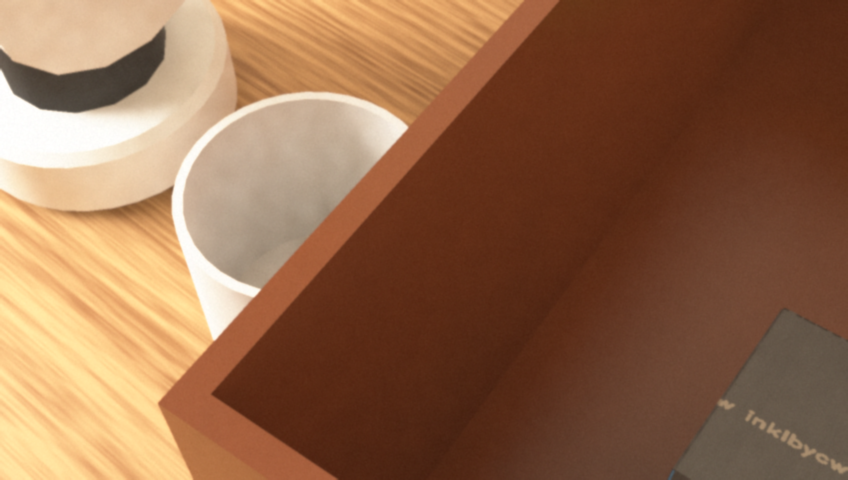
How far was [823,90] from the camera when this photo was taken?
0.472 m

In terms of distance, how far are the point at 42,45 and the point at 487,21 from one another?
204 mm

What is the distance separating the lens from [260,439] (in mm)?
205

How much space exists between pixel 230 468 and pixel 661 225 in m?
0.261

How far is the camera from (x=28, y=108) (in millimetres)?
432

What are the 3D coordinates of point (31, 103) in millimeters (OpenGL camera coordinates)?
(-149, 52, -432)

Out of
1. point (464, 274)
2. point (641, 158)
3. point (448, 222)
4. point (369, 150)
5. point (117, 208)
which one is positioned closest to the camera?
point (448, 222)

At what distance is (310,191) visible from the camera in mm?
412

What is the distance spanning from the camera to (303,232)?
431 millimetres

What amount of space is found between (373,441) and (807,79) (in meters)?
0.270

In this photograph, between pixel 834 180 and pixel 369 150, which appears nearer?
pixel 369 150

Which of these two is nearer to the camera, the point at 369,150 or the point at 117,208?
the point at 369,150

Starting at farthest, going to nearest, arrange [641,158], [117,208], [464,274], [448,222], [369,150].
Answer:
[117,208] > [641,158] > [369,150] > [464,274] > [448,222]

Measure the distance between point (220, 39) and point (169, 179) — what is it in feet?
0.196

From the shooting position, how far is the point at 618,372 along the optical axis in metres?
0.399

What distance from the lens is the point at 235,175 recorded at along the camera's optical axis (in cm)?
38.5

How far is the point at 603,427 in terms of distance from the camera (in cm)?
38.7

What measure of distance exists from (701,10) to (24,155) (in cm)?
25.0

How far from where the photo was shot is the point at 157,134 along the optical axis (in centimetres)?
42.6

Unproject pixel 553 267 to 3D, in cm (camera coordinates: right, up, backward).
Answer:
(4.4, -0.9, -38.6)

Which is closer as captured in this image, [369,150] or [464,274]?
[464,274]

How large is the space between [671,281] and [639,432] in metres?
0.063

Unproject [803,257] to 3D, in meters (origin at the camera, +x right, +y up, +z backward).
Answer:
(0.142, -0.007, -0.425)
